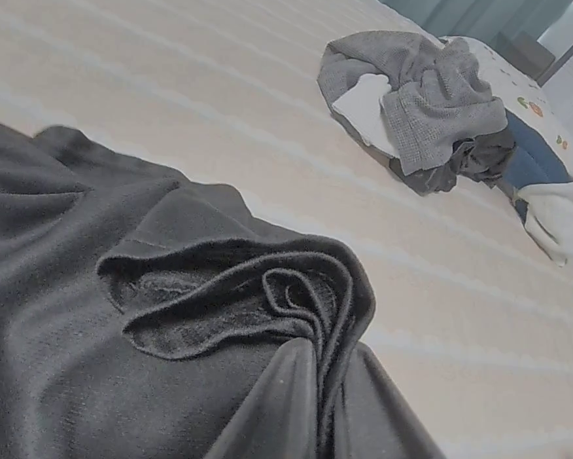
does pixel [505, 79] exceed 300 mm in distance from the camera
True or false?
True
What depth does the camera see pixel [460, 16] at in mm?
1231
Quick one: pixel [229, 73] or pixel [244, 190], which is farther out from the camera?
pixel [229, 73]
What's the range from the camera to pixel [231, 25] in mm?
383
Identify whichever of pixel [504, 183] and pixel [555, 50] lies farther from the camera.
pixel [555, 50]
